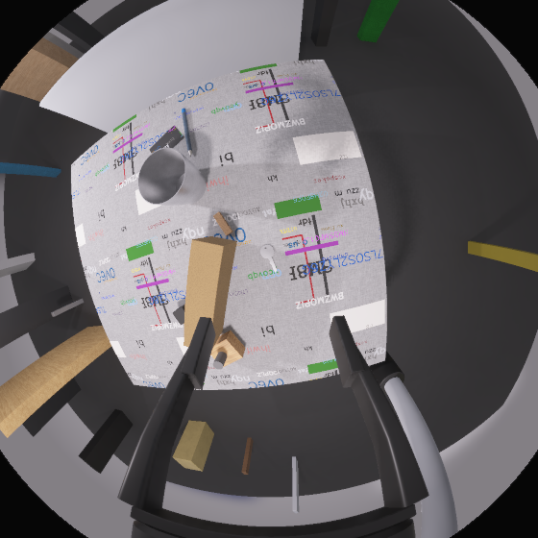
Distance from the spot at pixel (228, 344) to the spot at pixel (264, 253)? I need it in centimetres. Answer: 21.3 centimetres.
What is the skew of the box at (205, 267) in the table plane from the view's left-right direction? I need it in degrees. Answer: 78°.
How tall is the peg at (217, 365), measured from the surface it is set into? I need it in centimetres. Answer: 3.8 centimetres.
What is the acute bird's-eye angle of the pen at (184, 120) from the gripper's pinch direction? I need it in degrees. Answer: 77°.
